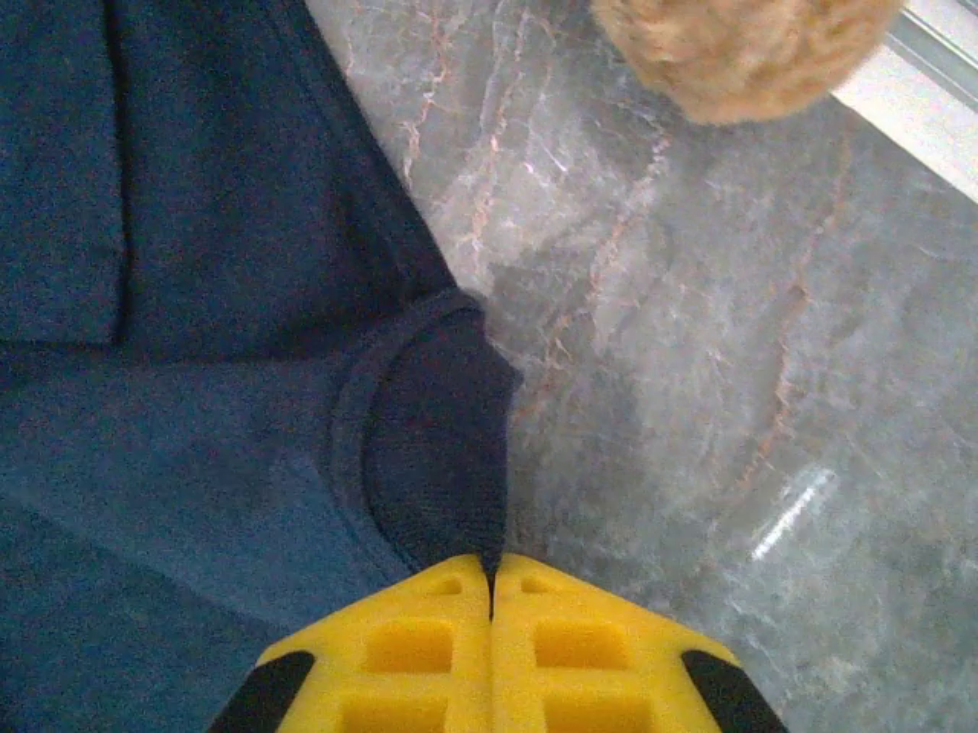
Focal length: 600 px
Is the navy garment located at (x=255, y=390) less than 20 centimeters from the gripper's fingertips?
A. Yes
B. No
A
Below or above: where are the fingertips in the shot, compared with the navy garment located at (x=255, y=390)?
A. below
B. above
A
